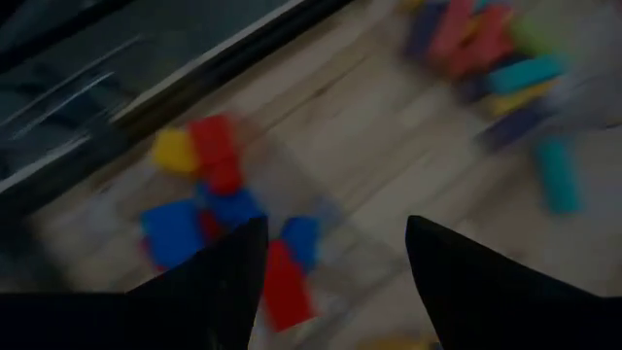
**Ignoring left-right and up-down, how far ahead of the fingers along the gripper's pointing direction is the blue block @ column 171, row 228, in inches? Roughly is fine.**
I'd say 4 in.

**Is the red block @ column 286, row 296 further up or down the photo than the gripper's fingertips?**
In the photo, the red block @ column 286, row 296 appears further down.

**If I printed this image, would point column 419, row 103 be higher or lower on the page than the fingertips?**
Point column 419, row 103 is higher in the image.

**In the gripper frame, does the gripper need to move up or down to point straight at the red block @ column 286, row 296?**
To aim directly at the red block @ column 286, row 296, the end effector must shift, in its own frame, down.

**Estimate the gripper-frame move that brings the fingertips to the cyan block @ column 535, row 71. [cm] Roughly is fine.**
Shift 21 cm right, 5 cm up and 23 cm forward.

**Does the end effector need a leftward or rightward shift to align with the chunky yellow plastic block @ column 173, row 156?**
Left, judging by the image.

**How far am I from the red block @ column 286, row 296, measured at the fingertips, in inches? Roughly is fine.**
It measures 5 in.

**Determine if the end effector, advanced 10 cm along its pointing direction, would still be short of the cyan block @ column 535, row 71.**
Yep

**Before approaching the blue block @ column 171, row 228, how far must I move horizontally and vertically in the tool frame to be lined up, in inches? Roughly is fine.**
Shift 4 in left and 2 in down.

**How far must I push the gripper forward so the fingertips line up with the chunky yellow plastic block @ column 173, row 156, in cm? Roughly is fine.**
Still 15 cm.

